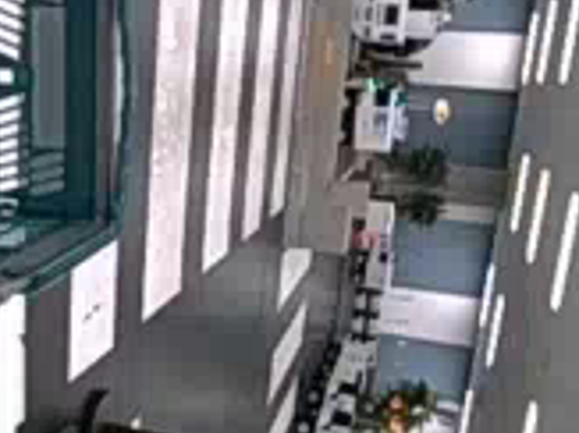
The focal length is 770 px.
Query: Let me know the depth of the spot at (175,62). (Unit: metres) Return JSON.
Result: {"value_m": 3.38}
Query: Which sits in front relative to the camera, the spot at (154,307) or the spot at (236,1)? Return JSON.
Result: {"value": "spot at (154,307)"}
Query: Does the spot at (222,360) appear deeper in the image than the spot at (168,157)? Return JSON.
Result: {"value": true}
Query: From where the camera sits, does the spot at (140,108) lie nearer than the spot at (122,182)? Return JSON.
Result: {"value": false}
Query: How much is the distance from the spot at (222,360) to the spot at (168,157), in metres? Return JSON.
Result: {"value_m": 2.07}
